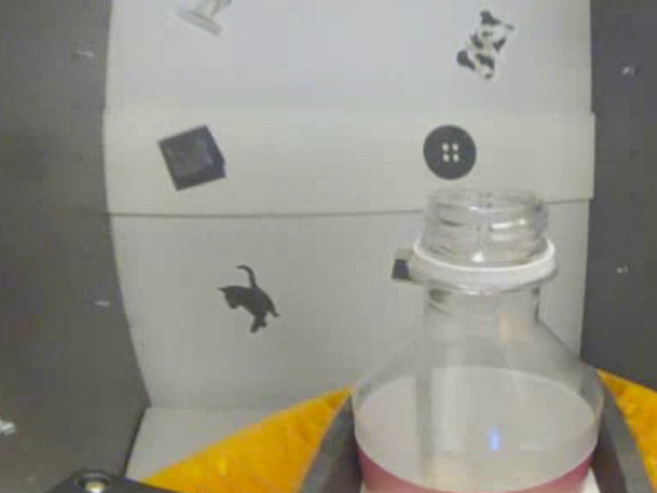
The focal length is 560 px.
Question: distance camera the white back panel @ [342, 60]
I need it in centimetres.
Answer: 37.2

Question: between the spot at pixel [60, 198] and the spot at pixel [205, 2] which is further from camera
Answer: spot at pixel [205, 2]

Question: Is the spot at pixel [338, 335] or is the spot at pixel [538, 364] the farther one from the camera?
Answer: spot at pixel [338, 335]

Question: Tell me the distance from the viewpoint to the spot at pixel [168, 183]. I need it in centimetres.
Answer: 38.0

Question: Work out how far the white back panel @ [342, 60] is from the spot at pixel [168, 183]. I need it in centimetres.
Answer: 16.2

